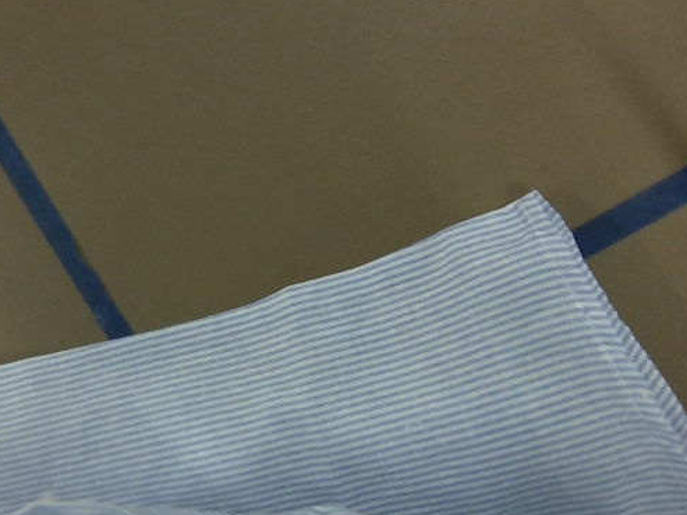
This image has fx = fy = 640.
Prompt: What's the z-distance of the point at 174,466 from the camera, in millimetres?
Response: 213 millimetres.

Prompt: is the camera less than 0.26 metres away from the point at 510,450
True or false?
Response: True.

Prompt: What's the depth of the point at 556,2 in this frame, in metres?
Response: 0.189 metres.

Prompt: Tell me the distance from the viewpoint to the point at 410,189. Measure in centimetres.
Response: 20.1 centimetres.

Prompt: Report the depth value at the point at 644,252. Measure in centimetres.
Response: 19.3 centimetres.

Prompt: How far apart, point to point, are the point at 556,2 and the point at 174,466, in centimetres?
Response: 18.8 centimetres.

